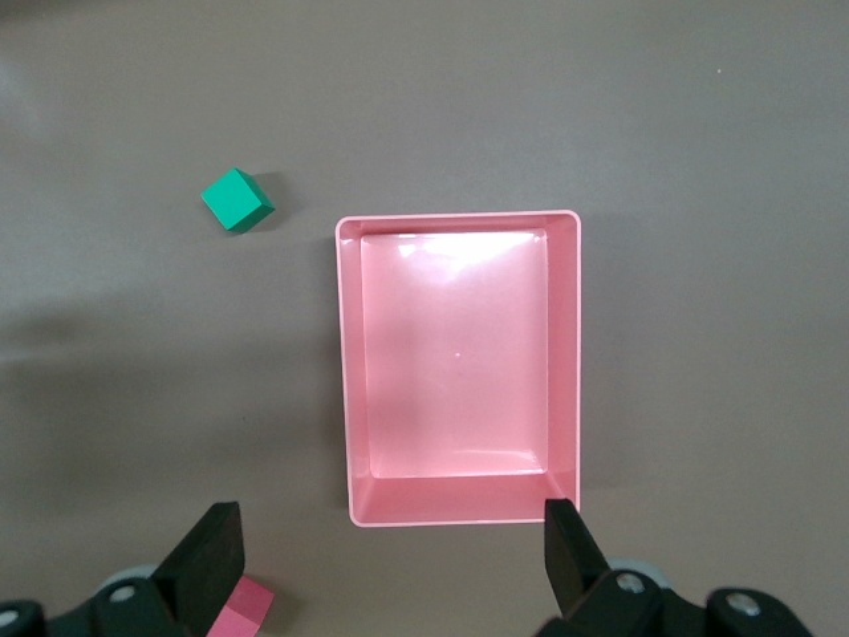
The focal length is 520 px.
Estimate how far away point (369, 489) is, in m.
0.604
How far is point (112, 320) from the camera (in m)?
0.615
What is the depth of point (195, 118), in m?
0.587
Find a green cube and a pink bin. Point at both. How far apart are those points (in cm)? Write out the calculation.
Green cube: at (236, 202), depth: about 55.1 cm
Pink bin: at (460, 304), depth: about 60.7 cm
Offset across the image: about 26.8 cm
Depth offset = 60.7 - 55.1 = 5.6 cm
Distance = sqrt(offset across the image^2 + depth offset^2) = sqrt(26.8^2 + 5.6^2) = 27.4 cm
